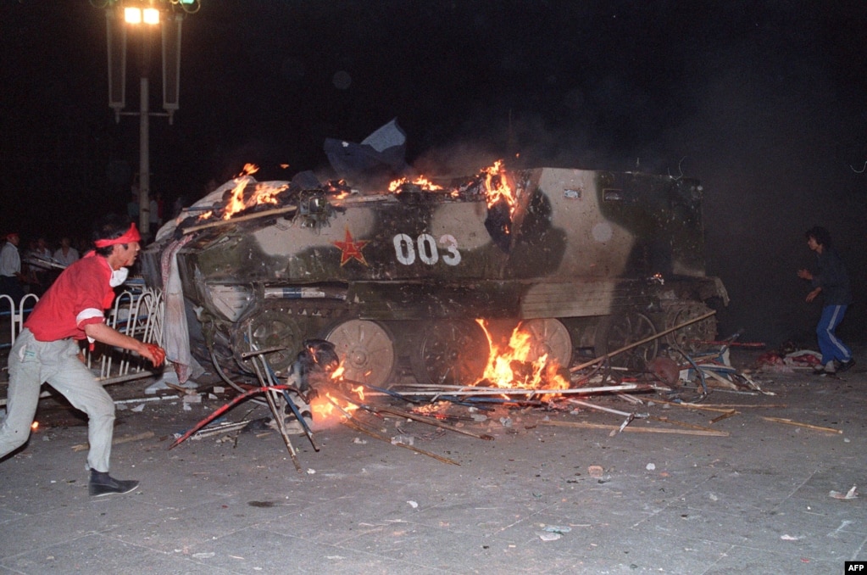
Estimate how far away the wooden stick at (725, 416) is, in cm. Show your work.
Endpoints: (709, 421), (736, 410)
Actual size ≈ 26.7 cm
Apparent size = sqrt((736 - 709)^2 + (421 - 410)^2) = 29 px
Focal length ≈ 860 px
Depth = focal length * actual size / apparent size = 860 * 26.7 / 29 = 791.8 cm
